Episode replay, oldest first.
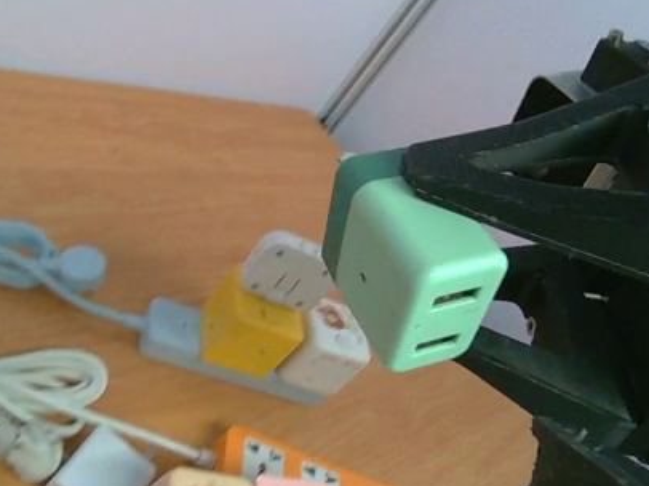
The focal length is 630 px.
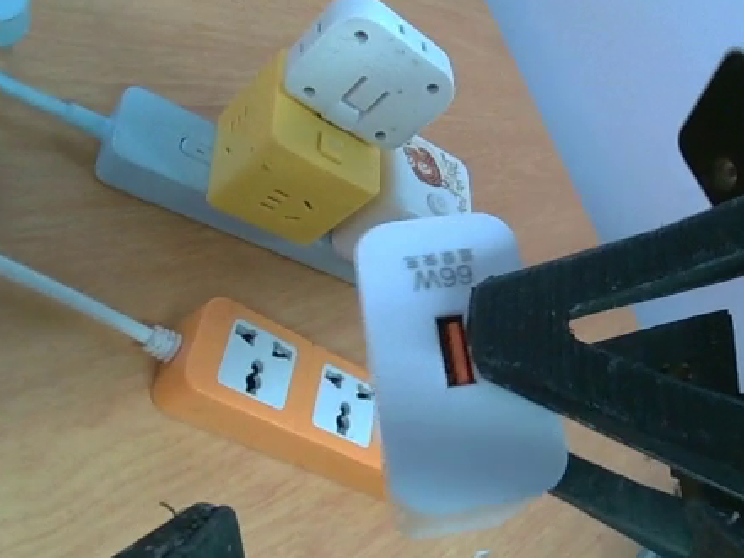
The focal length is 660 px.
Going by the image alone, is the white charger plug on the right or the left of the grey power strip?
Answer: right
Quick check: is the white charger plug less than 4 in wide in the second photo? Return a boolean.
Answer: true
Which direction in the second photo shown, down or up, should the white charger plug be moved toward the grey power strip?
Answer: down
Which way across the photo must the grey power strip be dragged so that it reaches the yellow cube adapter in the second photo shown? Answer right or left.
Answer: right
